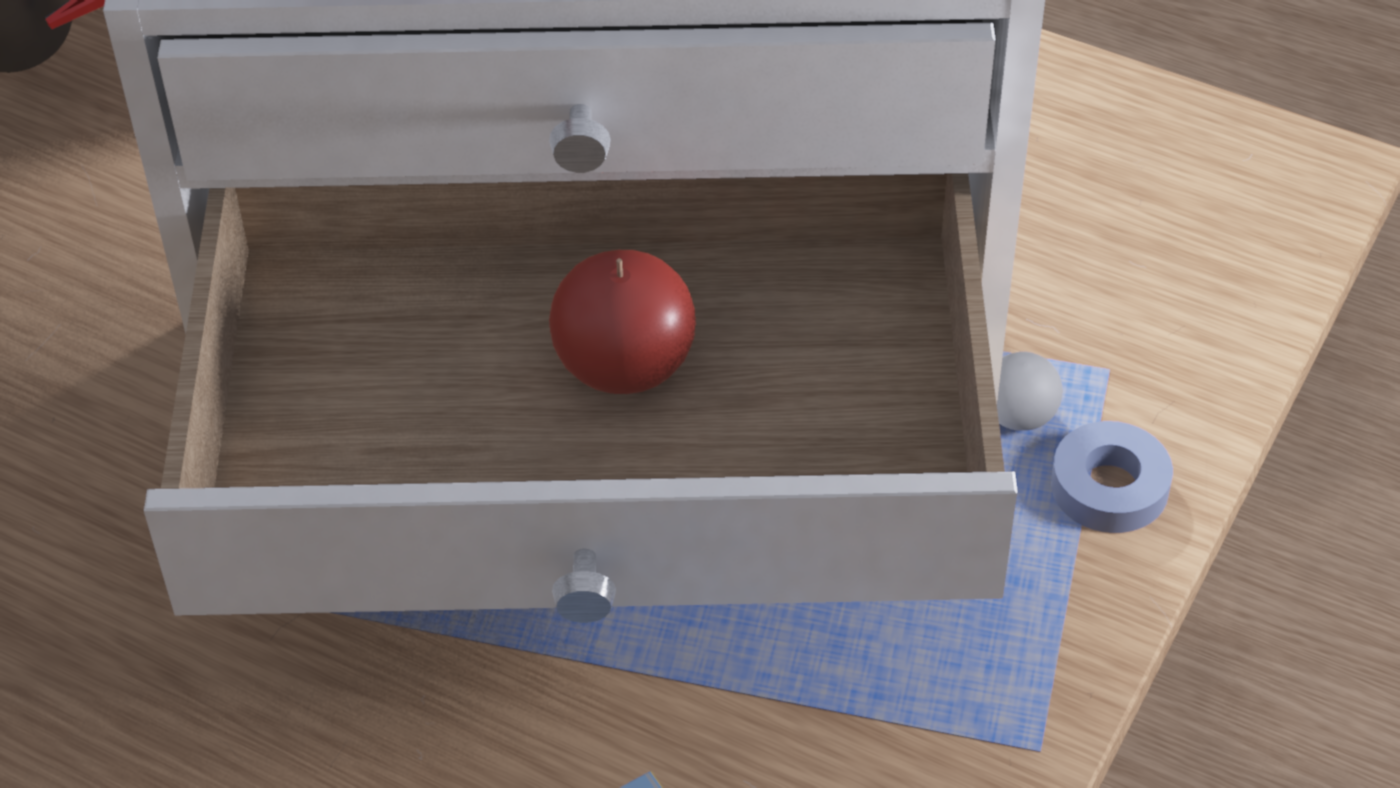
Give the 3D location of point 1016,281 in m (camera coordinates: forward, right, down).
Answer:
(1.543, 0.197, -0.070)

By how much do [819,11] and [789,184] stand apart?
5.76 inches

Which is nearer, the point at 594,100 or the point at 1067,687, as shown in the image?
the point at 594,100

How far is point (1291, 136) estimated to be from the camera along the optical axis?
1625mm

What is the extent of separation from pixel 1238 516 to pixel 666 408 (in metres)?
1.44

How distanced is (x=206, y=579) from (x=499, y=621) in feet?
0.97

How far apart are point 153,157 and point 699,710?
0.42m

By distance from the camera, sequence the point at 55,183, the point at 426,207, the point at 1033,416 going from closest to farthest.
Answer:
the point at 426,207
the point at 1033,416
the point at 55,183

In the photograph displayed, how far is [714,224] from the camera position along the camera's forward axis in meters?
1.26

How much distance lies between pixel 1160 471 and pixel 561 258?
1.258 ft

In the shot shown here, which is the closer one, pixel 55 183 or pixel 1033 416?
pixel 1033 416

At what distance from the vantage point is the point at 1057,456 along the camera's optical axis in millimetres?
1426

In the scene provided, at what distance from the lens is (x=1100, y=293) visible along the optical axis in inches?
60.46

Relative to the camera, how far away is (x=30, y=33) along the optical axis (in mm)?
1583

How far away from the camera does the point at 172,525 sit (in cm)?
107.5

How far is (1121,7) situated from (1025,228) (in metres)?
1.54

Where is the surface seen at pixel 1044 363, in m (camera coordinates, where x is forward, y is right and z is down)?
(1.440, 0.200, -0.018)

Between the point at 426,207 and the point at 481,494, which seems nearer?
the point at 481,494

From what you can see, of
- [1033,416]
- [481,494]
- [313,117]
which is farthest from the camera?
[1033,416]

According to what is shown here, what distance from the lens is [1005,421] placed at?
1.44 m

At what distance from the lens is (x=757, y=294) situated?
1.25 m

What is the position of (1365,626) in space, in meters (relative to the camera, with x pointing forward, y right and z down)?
(2.432, 0.653, 0.228)

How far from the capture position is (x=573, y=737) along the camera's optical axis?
1329mm
